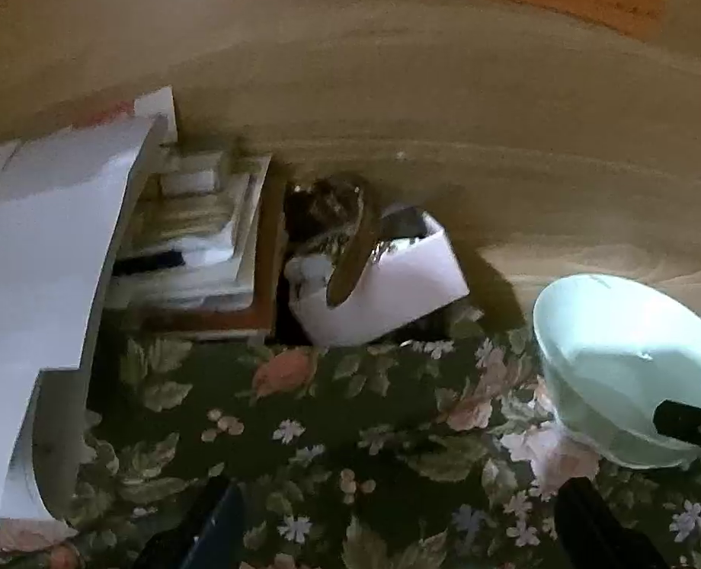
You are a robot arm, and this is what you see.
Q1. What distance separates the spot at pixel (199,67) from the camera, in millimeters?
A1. 200 mm

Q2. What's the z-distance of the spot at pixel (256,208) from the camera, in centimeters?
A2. 17.9 cm

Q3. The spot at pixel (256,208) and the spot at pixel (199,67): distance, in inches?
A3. 3.4 in

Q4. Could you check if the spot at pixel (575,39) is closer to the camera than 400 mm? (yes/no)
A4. yes

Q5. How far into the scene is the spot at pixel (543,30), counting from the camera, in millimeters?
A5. 191 mm

